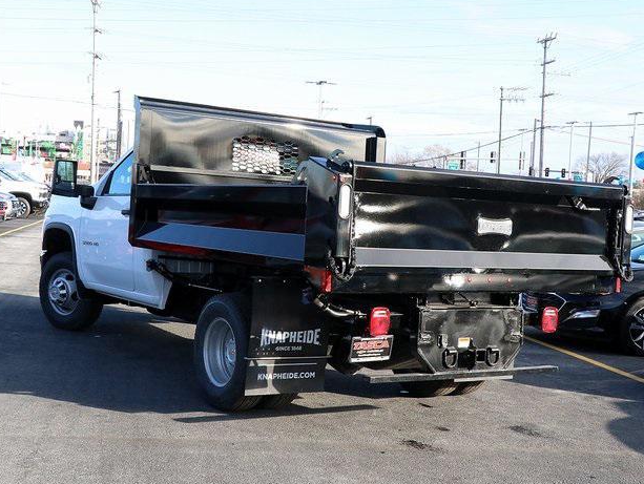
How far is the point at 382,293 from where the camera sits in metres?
5.88

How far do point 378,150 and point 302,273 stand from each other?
13.0 feet

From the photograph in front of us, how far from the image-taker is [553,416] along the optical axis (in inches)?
277

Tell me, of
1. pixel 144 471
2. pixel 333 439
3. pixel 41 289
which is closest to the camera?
pixel 144 471

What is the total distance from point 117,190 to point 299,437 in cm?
401

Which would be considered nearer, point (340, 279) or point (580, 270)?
point (340, 279)

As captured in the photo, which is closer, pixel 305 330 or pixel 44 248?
pixel 305 330

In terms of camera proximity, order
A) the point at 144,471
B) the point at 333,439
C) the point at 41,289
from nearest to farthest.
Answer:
the point at 144,471 → the point at 333,439 → the point at 41,289

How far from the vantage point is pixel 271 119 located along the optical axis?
29.5 ft

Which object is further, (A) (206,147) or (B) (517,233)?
(A) (206,147)

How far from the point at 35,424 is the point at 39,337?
3.58 m

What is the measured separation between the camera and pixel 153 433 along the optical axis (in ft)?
19.5

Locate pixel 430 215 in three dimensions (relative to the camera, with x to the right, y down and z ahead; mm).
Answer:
(777, -189, 5985)

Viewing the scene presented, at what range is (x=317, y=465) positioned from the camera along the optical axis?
5.39 meters

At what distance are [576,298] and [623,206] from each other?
3.43 metres

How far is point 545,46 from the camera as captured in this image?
68.3 meters

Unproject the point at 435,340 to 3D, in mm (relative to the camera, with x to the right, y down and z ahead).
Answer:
(846, 736, 6224)

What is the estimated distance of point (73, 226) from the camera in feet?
31.7

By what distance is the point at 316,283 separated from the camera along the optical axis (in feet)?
18.2

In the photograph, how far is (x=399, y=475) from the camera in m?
5.28

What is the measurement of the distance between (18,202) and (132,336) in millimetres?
24884

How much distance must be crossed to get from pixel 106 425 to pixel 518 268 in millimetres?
3294

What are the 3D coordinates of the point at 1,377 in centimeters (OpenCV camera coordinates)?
(-285, 121, 745)
